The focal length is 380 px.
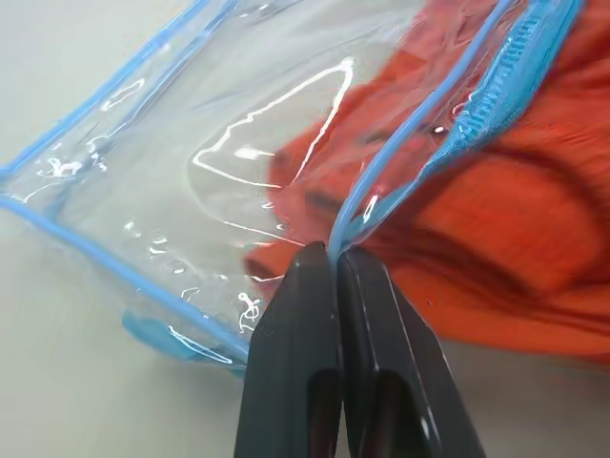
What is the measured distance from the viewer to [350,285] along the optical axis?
0.244 ft

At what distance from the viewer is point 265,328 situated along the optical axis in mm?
65

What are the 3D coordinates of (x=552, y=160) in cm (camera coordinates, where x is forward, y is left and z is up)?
(9.2, -6.1, 1.7)

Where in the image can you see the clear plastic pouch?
(237, 162)

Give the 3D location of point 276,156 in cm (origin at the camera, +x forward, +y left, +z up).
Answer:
(15.1, 1.1, 2.9)

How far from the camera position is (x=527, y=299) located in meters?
0.087

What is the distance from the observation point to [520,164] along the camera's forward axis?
0.310 feet

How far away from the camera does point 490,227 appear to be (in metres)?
0.090

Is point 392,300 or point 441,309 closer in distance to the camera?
point 392,300

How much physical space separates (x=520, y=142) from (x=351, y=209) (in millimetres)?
48

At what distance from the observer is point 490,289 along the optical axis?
0.091 metres

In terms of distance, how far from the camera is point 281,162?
14.7 cm

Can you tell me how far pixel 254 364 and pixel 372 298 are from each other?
0.079 feet

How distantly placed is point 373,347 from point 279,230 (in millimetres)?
72

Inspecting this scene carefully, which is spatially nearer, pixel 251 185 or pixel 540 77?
pixel 540 77

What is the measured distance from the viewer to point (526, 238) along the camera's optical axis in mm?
87

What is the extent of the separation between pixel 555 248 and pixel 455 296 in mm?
25

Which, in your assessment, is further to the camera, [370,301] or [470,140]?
[470,140]
